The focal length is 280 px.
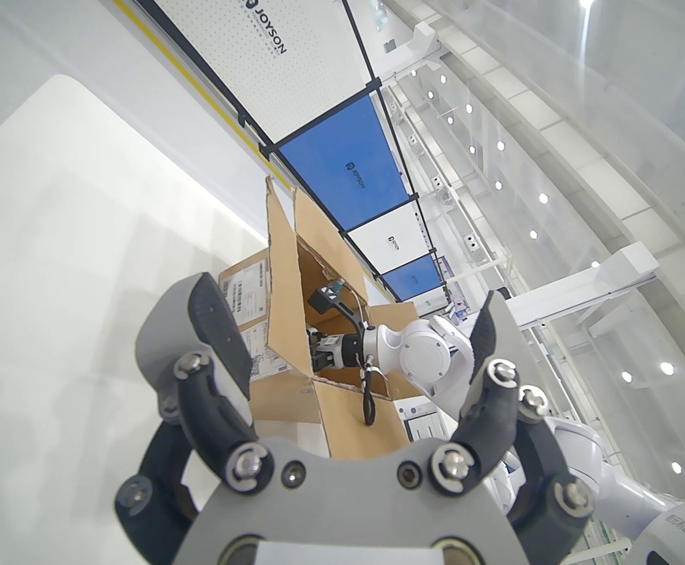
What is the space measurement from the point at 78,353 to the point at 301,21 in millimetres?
2370

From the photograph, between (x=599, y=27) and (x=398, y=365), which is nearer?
(x=398, y=365)

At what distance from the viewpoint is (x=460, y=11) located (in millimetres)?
5490

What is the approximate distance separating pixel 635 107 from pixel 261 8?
4.910 metres

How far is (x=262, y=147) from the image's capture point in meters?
2.436

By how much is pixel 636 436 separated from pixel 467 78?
26.261 ft

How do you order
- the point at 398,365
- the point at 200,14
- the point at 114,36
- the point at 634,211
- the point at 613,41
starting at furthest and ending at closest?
1. the point at 634,211
2. the point at 613,41
3. the point at 200,14
4. the point at 114,36
5. the point at 398,365

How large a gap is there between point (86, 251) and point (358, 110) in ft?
8.085

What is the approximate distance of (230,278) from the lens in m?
0.432

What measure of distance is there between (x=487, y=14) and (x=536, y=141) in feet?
9.043

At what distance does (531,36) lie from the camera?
429.7cm

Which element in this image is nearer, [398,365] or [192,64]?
[398,365]

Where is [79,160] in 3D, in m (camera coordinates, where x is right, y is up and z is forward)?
(-0.337, 0.156, 0.340)

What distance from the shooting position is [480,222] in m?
6.644

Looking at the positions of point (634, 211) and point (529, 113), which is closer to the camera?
point (634, 211)

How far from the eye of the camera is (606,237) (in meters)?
4.264

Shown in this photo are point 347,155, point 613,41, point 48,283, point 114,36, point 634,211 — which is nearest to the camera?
point 48,283

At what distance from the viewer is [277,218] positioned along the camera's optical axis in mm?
358

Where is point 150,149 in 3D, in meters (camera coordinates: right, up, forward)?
(-0.321, 0.221, 0.451)

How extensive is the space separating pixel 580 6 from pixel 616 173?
8.323ft

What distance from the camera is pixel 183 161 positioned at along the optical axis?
1513 millimetres

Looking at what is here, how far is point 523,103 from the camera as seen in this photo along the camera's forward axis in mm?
4881

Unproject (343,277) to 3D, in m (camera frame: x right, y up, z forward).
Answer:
(0.004, 0.011, 0.588)
